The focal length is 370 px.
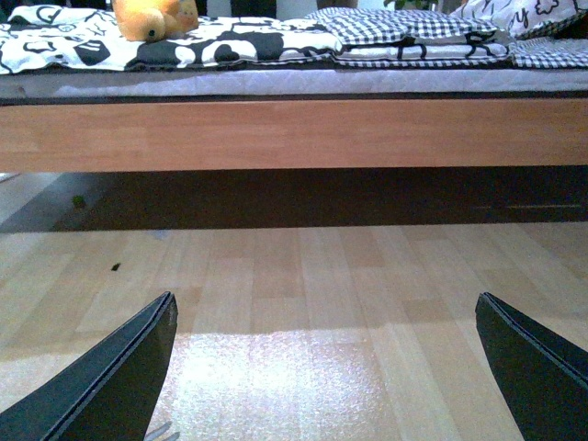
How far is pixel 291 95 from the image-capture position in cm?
84.5

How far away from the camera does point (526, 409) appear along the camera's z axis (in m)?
0.082

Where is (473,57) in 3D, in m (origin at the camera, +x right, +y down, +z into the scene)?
(0.421, -0.392, 0.849)

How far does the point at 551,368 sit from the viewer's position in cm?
7.5

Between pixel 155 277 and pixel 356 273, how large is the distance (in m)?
0.517

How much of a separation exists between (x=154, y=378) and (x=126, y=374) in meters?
0.014

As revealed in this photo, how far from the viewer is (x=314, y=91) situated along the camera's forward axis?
0.847 meters

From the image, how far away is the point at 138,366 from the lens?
0.081 metres

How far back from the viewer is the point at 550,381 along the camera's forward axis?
0.075 m

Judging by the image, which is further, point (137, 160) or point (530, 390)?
point (137, 160)

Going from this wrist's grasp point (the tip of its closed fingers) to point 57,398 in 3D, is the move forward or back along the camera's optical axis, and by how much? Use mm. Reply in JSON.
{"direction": "back", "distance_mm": 36}

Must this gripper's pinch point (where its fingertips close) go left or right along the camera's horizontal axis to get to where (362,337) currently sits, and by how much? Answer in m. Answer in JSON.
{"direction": "right", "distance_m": 0.138}

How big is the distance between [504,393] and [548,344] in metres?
0.020

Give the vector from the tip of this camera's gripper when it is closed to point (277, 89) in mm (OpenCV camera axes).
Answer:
(-47, -333, 739)

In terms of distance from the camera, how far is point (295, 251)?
102.8cm

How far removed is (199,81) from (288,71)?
201 mm

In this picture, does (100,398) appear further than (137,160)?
No

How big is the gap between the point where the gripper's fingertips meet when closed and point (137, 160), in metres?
0.842

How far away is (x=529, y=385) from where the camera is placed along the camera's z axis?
0.081m

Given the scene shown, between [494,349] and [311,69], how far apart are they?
83.2cm

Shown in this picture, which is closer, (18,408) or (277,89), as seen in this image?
(18,408)

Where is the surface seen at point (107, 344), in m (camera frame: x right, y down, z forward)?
(-0.040, 0.026, 0.078)

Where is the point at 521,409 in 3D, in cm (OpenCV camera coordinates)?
(5.3, 4.3, 8.4)

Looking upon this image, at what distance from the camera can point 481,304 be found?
0.323 ft

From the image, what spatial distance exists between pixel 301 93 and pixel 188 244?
522 mm
